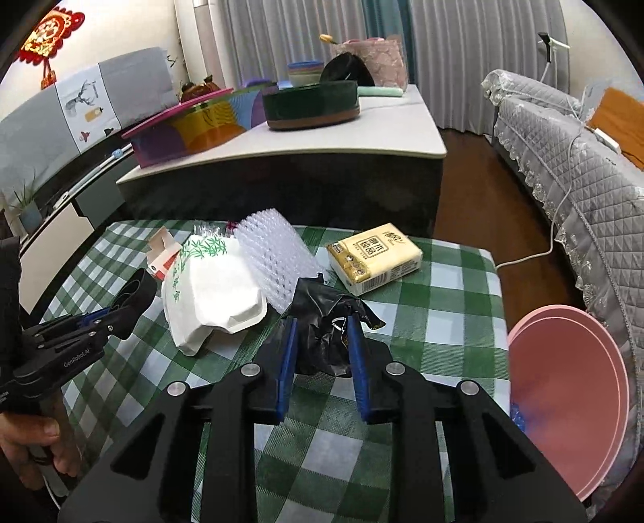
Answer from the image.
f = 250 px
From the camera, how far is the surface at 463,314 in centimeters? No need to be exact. ~18 cm.
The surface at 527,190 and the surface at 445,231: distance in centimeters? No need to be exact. ~51 cm.
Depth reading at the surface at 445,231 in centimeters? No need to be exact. ~74 cm.
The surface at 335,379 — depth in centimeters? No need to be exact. ~16 cm.
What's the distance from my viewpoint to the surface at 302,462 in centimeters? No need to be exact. ~12 cm.
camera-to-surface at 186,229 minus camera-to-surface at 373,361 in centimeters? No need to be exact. ~26 cm.
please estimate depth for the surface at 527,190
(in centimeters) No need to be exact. ~74 cm.
